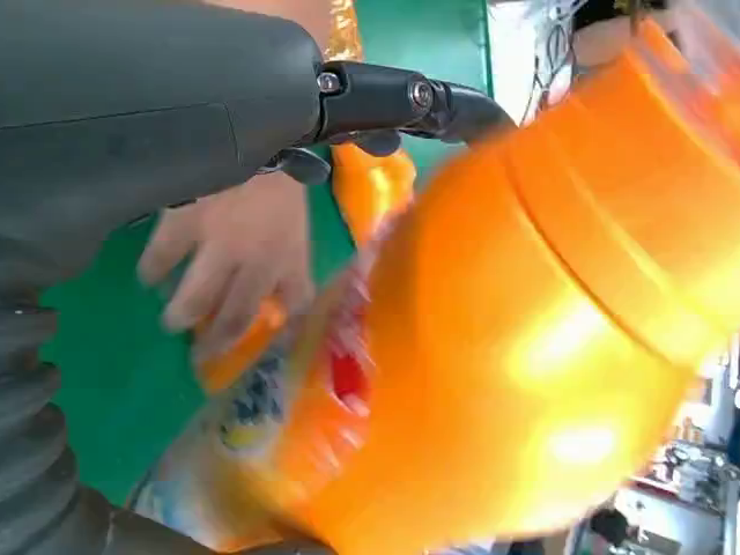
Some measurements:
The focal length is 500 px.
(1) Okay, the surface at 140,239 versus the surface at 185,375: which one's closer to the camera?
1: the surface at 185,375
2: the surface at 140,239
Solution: 2
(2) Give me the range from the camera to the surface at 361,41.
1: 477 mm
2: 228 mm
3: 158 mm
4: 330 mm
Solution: 1
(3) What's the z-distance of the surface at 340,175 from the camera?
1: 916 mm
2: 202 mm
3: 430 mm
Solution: 3
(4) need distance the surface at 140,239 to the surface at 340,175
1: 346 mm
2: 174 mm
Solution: 2
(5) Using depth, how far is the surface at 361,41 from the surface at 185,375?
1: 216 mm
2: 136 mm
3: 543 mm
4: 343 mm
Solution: 4
